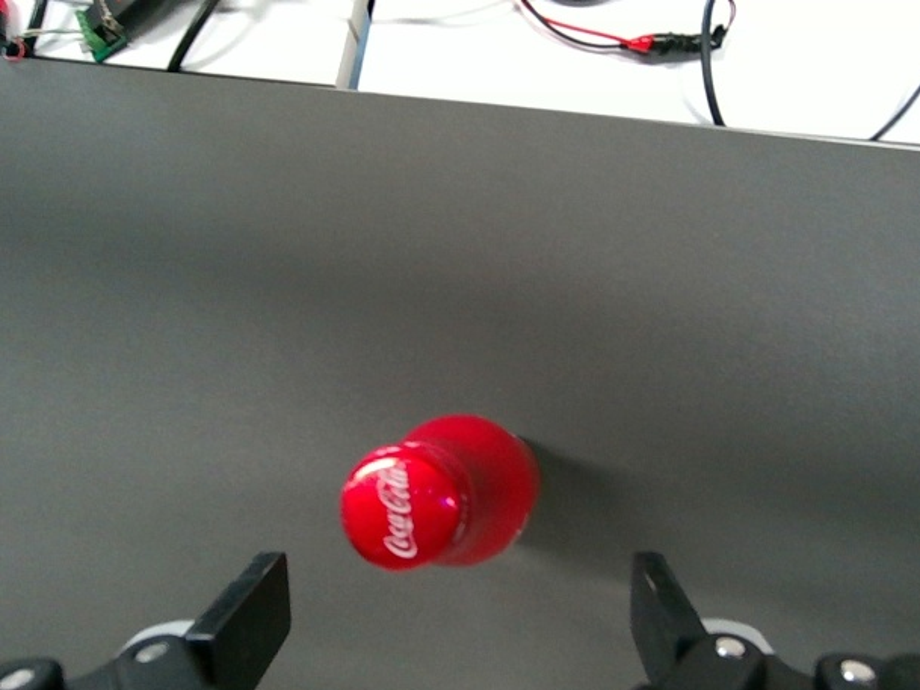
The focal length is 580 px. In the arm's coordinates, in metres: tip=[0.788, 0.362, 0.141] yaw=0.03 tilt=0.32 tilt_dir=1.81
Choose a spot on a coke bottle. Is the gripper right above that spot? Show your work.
Coke bottle: at (438, 494)
Going straight down, the gripper lands at: (454, 562)
Gap right in the image ≈ 0.003 m
Gap up in the image ≈ 0.020 m
Image right, in the arm's axes = (cos(yaw), sin(yaw)) = (cos(0.03), sin(0.03)) = (1.000, 0.030)
Image up, in the arm's axes = (-sin(yaw), cos(yaw)) = (-0.030, 1.000)
Move = gap right · image right + gap up · image up = 0.003 · (1.000, 0.030) + 0.020 · (-0.030, 1.000) = (0.002, 0.020) m
Target = tip + move = (0.788, 0.362) + (0.002, 0.020) = (0.790, 0.382) m
Length of the move = √(0.002² + 0.020²) = 0.02010 m
Lined up (within 0.02 m)? 0.02010 ≥ 0.02, so no
